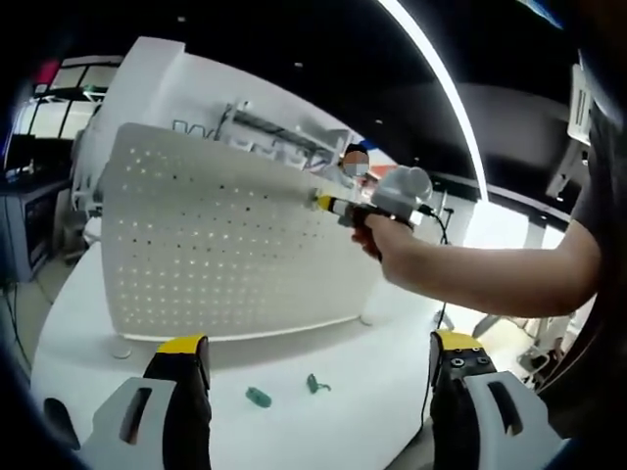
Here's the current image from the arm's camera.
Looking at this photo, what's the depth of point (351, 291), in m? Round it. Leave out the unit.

0.6

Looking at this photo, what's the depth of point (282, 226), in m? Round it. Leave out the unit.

0.4

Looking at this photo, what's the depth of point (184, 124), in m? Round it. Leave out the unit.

1.9

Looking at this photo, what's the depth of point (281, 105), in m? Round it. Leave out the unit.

2.5

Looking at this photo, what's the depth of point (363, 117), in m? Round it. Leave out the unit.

2.9

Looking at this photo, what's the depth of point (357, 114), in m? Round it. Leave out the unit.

2.9

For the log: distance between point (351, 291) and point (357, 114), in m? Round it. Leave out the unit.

3.2

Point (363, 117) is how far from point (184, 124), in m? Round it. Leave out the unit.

2.7

